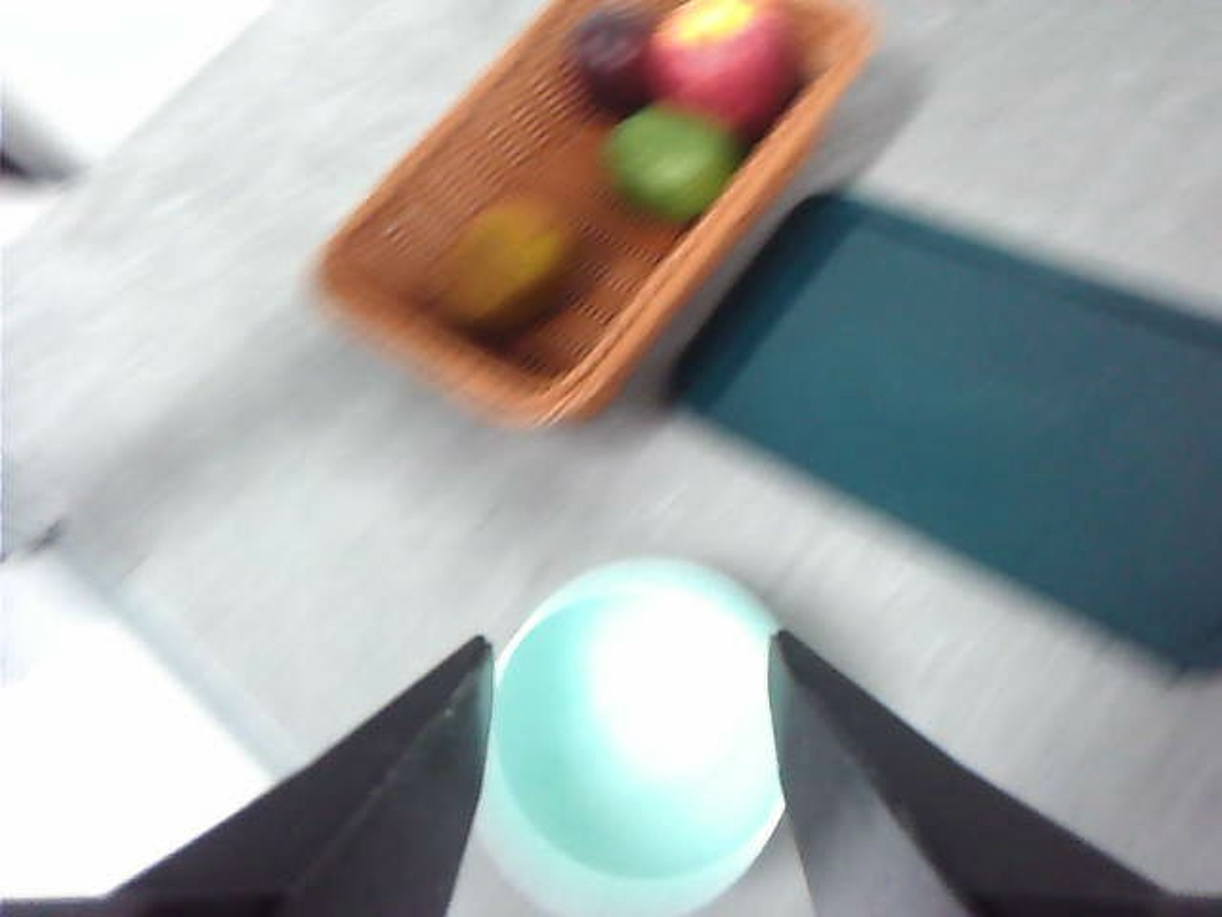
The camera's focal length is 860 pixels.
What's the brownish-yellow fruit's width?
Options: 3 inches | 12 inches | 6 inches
3 inches
